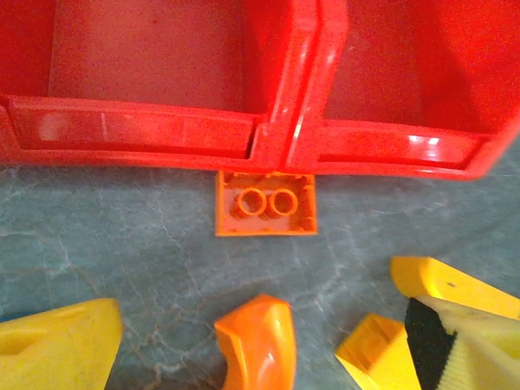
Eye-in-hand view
- sideways and up-down fingertip shift to the upturned orange brick at (265, 202) (cm; positive means right and down): 0.2, -0.1
- end effector to the upturned orange brick at (265, 202) axial (cm): 7.0
